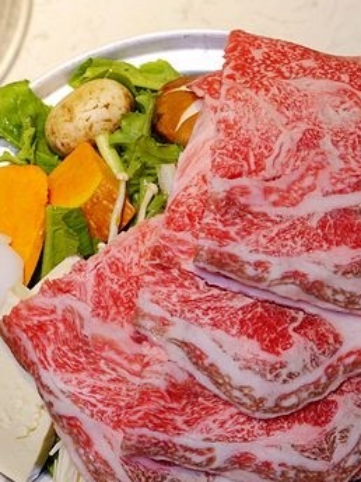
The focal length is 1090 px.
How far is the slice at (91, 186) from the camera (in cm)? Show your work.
Edges: (63, 159), (123, 227)
Physical size ≈ 4.0 cm
Apparent size = sqrt((123 - 63)^2 + (227 - 159)^2) = 91 px
Depth = focal length * physical size / apparent size = 1090 * 4.0 / 91 = 47.9 cm
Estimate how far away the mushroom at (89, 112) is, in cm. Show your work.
Edges: (45, 136), (131, 93)
Physical size ≈ 4.3 cm
Apparent size = sqrt((131 - 45)^2 + (136 - 93)^2) = 96 px
Depth = focal length * physical size / apparent size = 1090 * 4.3 / 96 = 48.8 cm
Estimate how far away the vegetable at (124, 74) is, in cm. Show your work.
Edges: (73, 72), (180, 75)
Physical size ≈ 4.9 cm
Apparent size = sqrt((180 - 73)^2 + (75 - 72)^2) = 107 px
Depth = focal length * physical size / apparent size = 1090 * 4.9 / 107 = 49.9 cm
